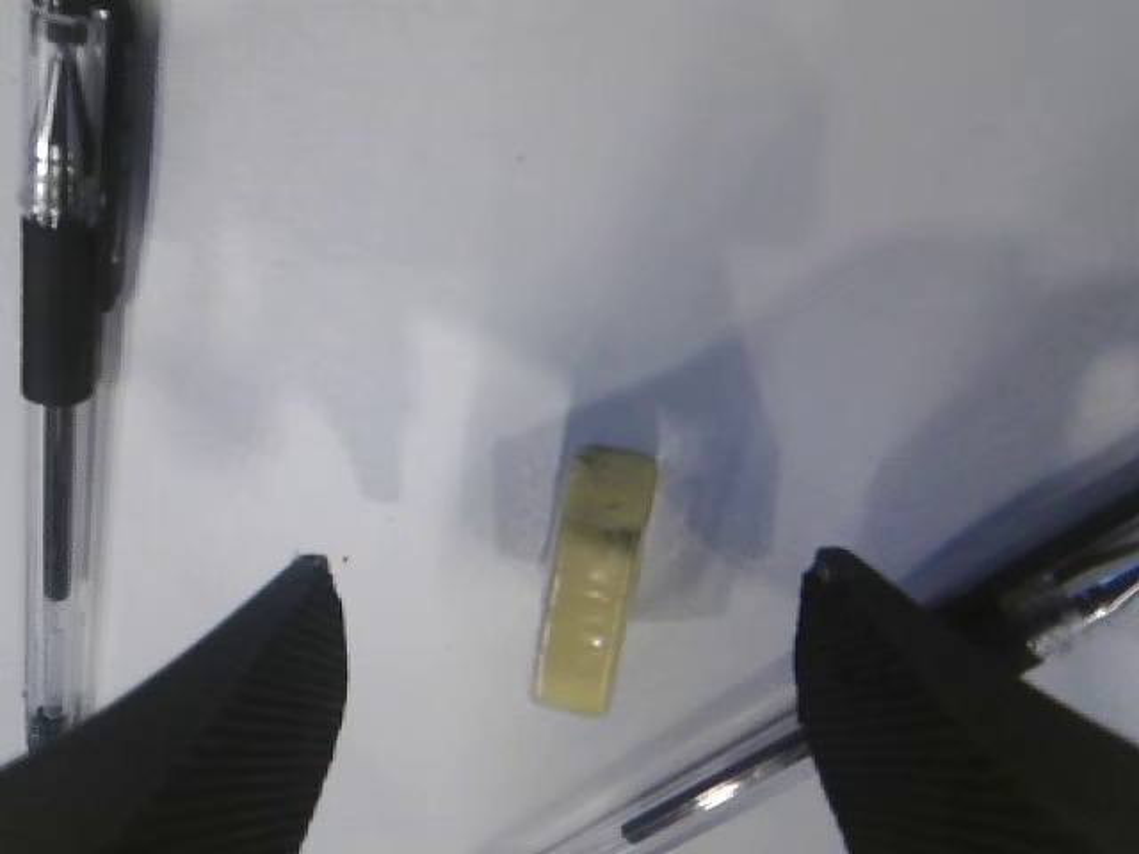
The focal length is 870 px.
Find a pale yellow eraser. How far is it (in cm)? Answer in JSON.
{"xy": [597, 577], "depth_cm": 11.6}
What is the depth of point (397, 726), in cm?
16.6
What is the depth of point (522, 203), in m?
0.121
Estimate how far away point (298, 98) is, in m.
0.122
